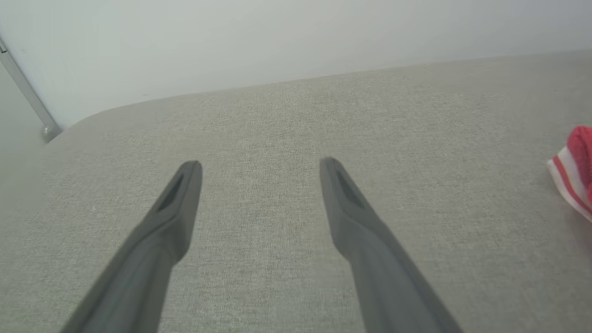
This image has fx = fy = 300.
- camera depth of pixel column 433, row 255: 19.4 cm
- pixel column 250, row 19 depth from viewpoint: 55.8 cm
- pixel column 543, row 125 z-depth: 27.0 cm
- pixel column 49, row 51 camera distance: 60.7 cm
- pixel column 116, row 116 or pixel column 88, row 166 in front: pixel column 88, row 166
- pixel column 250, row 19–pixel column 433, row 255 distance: 52.9 cm
